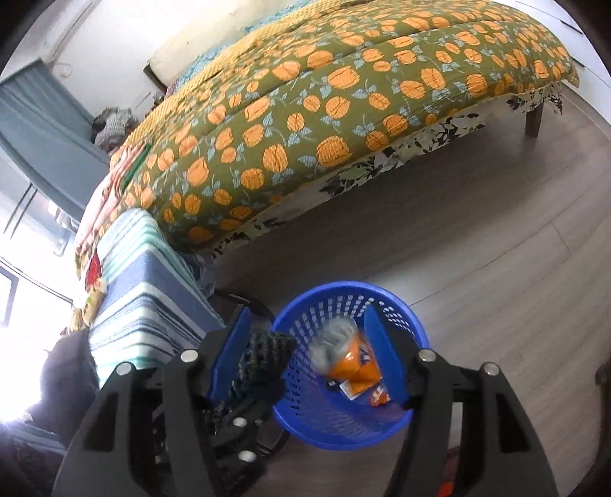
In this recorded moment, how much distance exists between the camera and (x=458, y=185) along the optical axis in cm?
56.8

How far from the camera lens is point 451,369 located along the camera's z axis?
0.06m

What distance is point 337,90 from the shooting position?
299 mm

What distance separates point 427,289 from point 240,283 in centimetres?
58.2

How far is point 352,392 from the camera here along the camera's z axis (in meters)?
0.43

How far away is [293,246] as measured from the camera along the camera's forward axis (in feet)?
2.43

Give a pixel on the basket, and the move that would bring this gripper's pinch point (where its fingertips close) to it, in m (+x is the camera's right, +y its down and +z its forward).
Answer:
[401, 306], offset (0.126, 0.034, 0.160)

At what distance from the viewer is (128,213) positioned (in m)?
0.40

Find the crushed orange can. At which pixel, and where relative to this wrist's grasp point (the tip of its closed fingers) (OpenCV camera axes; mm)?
[341, 353], offset (69, 156, 289)

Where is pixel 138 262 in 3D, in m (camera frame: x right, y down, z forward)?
(-0.222, 0.013, 0.255)

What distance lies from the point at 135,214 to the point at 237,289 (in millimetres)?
464

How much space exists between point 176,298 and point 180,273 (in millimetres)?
50

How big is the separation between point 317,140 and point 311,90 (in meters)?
0.09

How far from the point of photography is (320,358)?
42.4cm

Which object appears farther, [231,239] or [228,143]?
[231,239]

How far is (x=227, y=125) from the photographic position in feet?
1.15

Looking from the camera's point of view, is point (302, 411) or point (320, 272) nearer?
point (302, 411)

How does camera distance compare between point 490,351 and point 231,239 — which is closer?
point 490,351

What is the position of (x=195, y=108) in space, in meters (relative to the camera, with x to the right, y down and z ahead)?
(-0.294, -0.388, 0.492)
